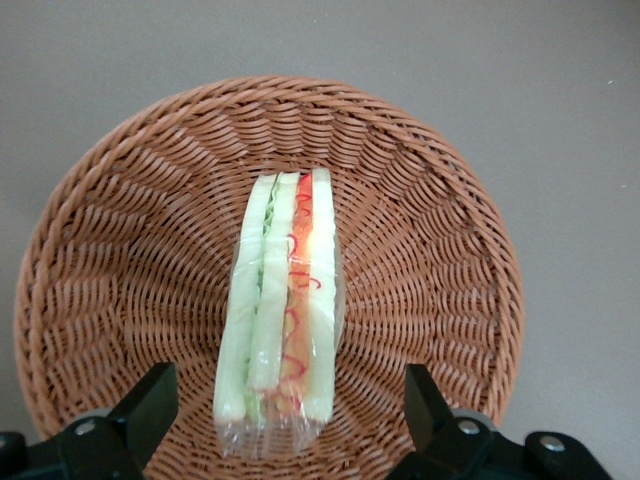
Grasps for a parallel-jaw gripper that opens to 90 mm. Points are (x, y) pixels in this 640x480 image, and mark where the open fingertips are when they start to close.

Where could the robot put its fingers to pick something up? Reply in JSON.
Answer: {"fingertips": [[210, 317], [356, 329]]}

